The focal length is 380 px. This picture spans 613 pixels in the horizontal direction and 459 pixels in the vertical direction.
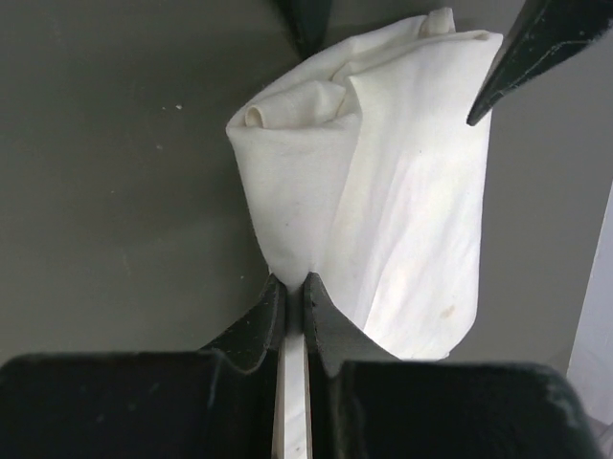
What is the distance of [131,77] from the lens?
6.46 inches

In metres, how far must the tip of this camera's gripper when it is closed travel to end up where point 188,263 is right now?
0.081

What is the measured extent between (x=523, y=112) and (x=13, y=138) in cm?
34.8

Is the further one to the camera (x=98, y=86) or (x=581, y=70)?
(x=581, y=70)

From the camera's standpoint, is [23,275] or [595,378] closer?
[23,275]

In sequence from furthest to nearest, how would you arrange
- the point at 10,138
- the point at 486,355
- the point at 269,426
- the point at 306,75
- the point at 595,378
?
the point at 595,378 → the point at 486,355 → the point at 306,75 → the point at 10,138 → the point at 269,426

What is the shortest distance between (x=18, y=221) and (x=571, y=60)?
419 mm

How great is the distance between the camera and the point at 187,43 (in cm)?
17.1

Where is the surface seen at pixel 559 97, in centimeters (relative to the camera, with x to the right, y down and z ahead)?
(22.7, -12.2, 33.2)

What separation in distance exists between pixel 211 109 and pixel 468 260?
0.231 meters

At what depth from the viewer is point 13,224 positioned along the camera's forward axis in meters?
0.158

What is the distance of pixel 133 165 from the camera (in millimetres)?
175

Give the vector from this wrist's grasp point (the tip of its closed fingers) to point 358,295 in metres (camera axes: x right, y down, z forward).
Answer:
(0.037, 0.020, 0.091)

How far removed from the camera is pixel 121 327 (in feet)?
0.641

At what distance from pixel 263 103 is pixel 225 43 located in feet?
0.151

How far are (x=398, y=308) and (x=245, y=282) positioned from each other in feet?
0.390

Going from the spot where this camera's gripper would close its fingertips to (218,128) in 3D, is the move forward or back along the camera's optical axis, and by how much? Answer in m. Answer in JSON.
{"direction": "forward", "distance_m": 0.041}

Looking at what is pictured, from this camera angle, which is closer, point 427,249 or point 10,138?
point 10,138

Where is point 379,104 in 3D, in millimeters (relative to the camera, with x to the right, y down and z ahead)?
(41, -71, 207)

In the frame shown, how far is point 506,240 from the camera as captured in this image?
0.359 m

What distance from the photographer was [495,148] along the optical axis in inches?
12.14

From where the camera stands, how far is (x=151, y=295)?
19.8 cm

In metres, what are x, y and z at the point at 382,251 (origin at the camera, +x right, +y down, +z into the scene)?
(0.050, 0.012, 0.247)

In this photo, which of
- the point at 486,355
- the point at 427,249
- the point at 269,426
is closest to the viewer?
the point at 269,426

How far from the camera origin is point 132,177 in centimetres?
17.7

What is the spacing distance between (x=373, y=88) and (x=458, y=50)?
0.238ft

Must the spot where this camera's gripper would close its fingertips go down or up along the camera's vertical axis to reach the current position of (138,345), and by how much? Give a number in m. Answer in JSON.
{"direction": "down", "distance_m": 0.041}
